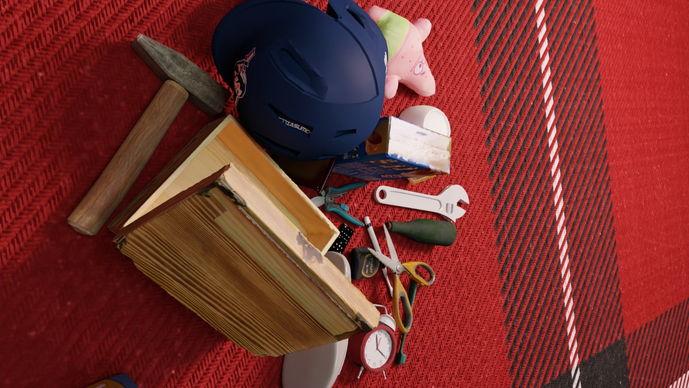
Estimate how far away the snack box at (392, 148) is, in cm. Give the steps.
Edges: (333, 167), (450, 157)
Real size parallel to the image plane ≈ 21.1 cm
Size in pixels = √((450 − 333)² + (167 − 157)²) = 117 px
Focal length ≈ 490 px
Distance = focal length × real size ÷ size in pixels = 490 × 21.1 ÷ 117 = 88.4 cm
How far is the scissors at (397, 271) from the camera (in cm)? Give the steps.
Edges: (383, 224), (405, 333)
Real size parallel to the image plane ≈ 22.3 cm
Size in pixels = √((405 − 383)² + (333 − 224)²) = 111 px
Distance = focal length × real size ÷ size in pixels = 490 × 22.3 ÷ 111 = 98.4 cm
